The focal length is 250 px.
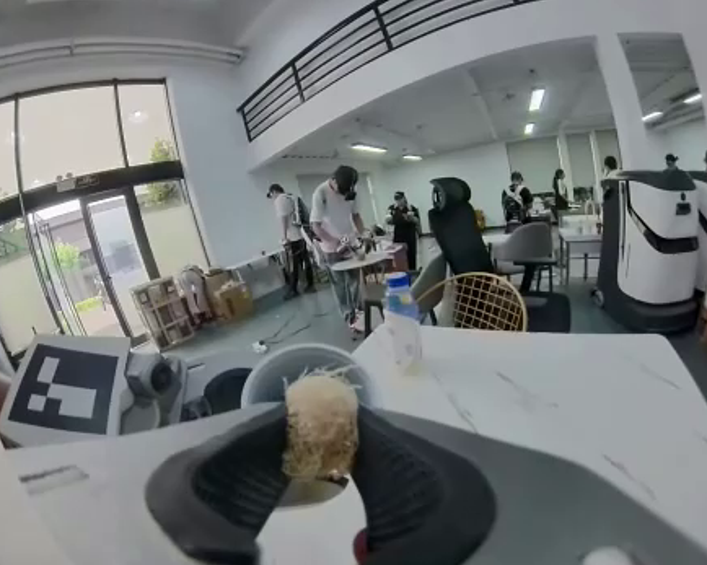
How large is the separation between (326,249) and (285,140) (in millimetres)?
2487

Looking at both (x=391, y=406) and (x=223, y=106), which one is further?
(x=223, y=106)

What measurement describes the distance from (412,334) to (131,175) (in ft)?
15.214

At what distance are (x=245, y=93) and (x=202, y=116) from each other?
0.972 meters

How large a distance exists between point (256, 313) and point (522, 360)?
3457mm

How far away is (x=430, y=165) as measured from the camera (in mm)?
5838

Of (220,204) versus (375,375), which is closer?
(375,375)

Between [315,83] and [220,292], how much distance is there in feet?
10.933

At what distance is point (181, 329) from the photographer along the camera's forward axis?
2.821 m

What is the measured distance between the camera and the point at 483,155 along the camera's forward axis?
213.48 inches

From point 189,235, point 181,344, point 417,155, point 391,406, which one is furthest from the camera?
point 417,155

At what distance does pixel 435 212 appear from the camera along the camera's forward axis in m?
1.135

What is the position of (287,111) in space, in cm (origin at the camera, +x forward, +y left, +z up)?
(341.2, 101.4, 278.9)

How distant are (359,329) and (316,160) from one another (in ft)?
15.362

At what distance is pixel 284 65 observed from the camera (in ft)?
9.874

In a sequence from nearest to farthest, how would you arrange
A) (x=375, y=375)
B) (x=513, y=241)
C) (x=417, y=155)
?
(x=375, y=375), (x=513, y=241), (x=417, y=155)

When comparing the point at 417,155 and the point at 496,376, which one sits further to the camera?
the point at 417,155

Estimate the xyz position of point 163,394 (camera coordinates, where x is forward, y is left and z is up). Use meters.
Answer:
(0.115, 0.114, -0.069)

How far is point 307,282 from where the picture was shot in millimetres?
4516

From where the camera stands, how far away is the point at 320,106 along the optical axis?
9.659 ft

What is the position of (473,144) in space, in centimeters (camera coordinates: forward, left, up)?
(541.8, -303.6, 342.3)

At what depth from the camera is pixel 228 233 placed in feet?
12.921

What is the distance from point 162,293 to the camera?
2637 mm
